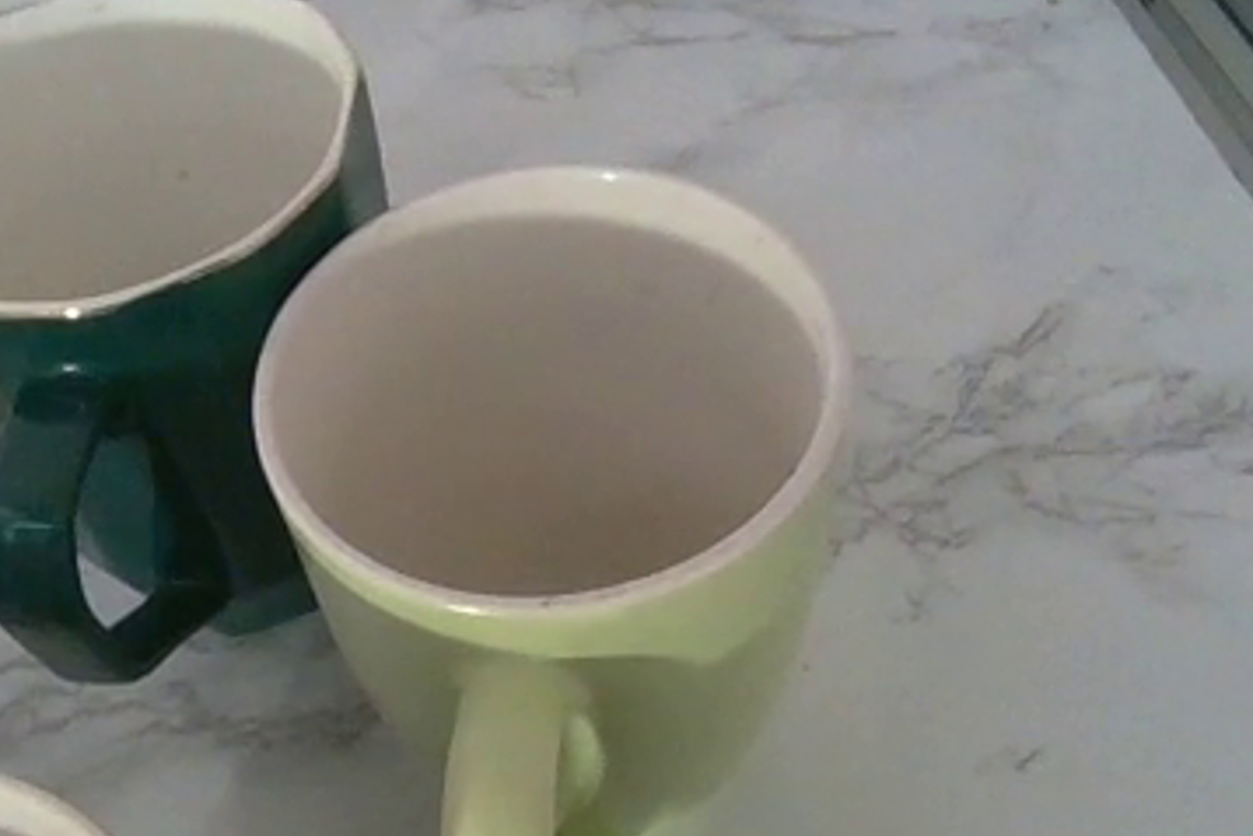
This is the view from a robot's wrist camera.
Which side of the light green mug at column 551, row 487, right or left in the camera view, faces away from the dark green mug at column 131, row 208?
Right.
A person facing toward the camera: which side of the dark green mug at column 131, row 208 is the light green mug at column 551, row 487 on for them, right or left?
Left.
